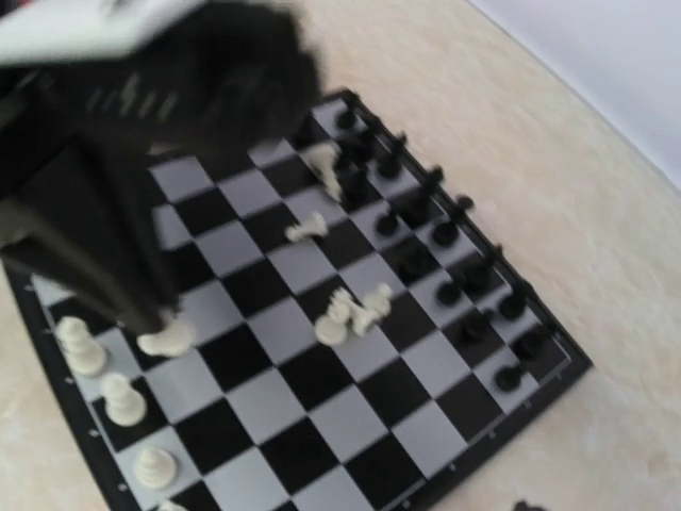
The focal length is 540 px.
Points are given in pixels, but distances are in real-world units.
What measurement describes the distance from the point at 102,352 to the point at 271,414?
0.10 m

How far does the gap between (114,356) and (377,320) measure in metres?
0.15

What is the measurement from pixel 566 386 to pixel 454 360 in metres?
0.08

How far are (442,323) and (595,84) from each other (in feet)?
1.23

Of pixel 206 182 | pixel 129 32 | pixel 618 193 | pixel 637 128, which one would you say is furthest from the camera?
pixel 637 128

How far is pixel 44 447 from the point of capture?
25.7cm

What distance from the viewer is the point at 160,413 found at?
264mm

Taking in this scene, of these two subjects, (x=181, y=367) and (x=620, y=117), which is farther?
(x=620, y=117)

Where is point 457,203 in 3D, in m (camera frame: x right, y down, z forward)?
(0.075, -0.032, 0.331)

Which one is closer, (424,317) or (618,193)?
(424,317)

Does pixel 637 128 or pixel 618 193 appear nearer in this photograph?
pixel 618 193

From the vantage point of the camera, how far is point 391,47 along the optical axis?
49.8cm

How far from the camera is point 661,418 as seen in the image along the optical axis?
0.33 m

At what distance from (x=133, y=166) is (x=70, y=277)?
0.156ft

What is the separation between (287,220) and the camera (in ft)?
1.13

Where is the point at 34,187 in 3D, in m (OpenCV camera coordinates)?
(-0.080, -0.018, 0.133)

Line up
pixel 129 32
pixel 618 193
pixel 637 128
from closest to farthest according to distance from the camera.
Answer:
pixel 129 32 < pixel 618 193 < pixel 637 128

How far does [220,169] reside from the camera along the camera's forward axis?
14.06 inches

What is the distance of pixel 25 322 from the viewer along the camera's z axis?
0.906 ft

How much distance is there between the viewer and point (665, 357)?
36.2 centimetres

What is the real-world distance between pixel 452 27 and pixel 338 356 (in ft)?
1.32

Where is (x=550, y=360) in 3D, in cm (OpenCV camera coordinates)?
(13.5, 6.6, 32.4)

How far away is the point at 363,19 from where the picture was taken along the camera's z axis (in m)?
0.52
